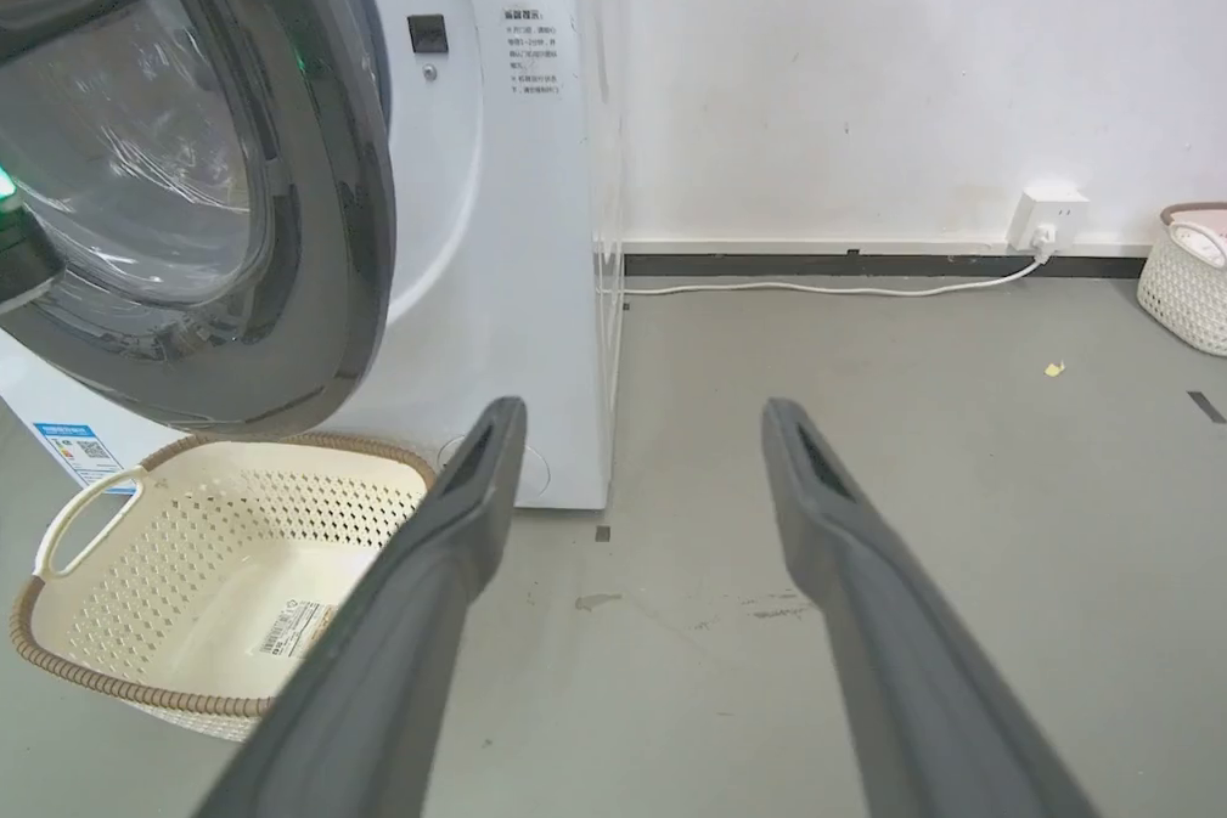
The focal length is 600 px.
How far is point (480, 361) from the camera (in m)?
0.51
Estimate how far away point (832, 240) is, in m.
1.01
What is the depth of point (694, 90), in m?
0.87
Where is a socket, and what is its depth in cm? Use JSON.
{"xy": [1053, 206], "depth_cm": 92.7}
